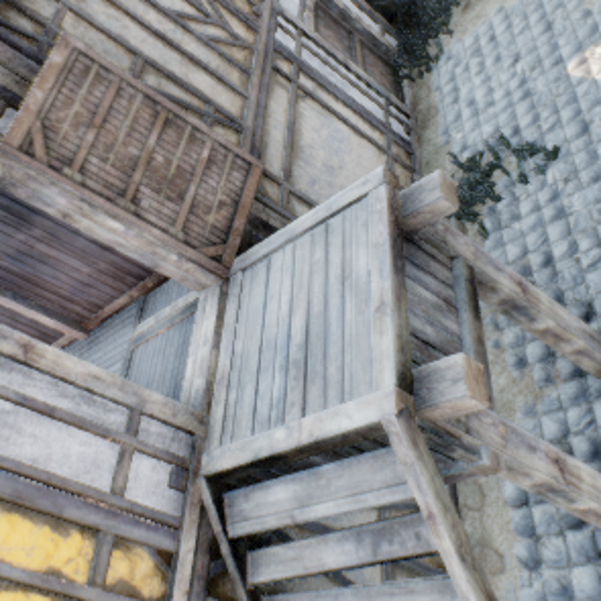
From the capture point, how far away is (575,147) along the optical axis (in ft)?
24.6

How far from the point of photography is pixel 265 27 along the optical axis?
7.88 metres

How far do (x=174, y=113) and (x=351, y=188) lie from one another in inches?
72.1

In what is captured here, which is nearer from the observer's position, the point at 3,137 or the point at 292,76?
the point at 3,137

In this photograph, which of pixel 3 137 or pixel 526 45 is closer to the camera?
pixel 3 137

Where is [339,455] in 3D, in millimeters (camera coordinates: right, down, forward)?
(217, 932, 4430)

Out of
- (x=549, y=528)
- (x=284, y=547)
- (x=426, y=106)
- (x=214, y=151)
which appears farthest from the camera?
(x=426, y=106)

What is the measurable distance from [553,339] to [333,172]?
3.18 metres

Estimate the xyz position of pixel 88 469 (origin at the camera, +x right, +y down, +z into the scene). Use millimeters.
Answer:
(-1396, 1058, 4385)

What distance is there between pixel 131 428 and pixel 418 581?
204 centimetres

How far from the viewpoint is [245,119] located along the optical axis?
6881 mm

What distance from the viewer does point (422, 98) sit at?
32.9 feet

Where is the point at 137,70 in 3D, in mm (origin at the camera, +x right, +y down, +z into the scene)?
(-1602, -2256, 5963)

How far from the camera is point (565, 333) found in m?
5.74

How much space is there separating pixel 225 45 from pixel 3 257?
3.47m

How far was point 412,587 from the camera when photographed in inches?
155

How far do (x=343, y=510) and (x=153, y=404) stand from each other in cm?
156

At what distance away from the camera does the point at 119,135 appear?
5.15 meters

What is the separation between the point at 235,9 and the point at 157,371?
449 centimetres

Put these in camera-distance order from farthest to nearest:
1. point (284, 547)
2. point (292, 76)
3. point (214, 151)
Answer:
point (292, 76)
point (214, 151)
point (284, 547)

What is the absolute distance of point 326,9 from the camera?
379 inches

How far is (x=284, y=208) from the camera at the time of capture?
6.79m

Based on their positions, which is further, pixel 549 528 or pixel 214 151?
pixel 549 528
